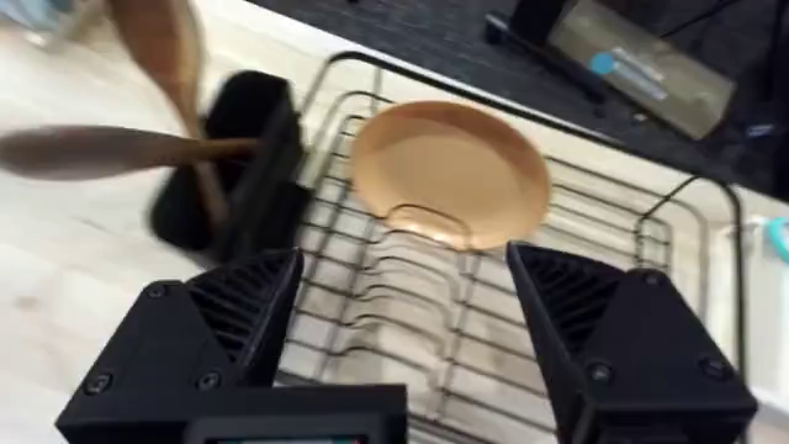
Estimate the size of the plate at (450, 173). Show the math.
Physical size ~ 17.4 cm
Opposite edges: (352, 140), (548, 206)
Apparent size = sqrt((548 - 352)**2 + (206 - 140)**2) = 207 px
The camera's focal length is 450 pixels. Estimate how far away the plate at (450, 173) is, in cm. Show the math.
Distance = focal length * physical size / apparent size = 450 * 17.4 / 207 = 37.8 cm
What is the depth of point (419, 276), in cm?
44.5
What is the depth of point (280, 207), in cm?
38.3
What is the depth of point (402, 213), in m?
0.449
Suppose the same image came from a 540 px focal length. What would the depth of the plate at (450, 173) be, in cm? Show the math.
Distance = focal length * physical size / apparent size = 540 * 17.4 / 207 = 45.4 cm
